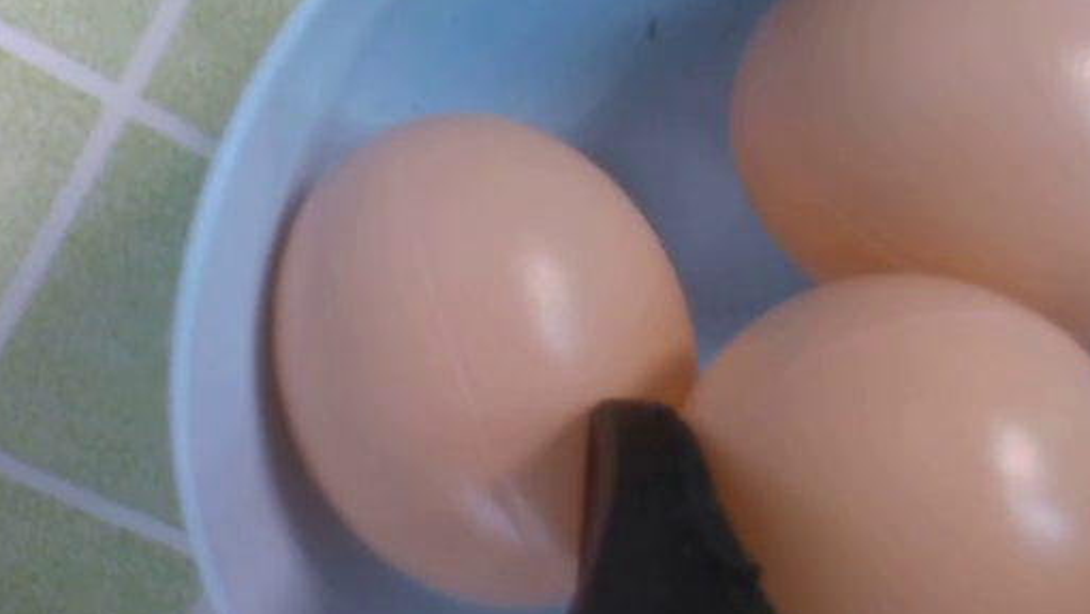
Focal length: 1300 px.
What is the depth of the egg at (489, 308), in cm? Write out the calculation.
True size ≈ 4.3 cm
Edges: (355, 531), (581, 157)
Apparent size = √((581 - 355)² + (531 - 157)²) = 437 px
Depth = focal length · true size / apparent size = 1300 · 4.3 / 437 = 12.8 cm
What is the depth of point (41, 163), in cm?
15.4
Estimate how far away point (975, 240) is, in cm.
11.4
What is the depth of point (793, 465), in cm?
10.5
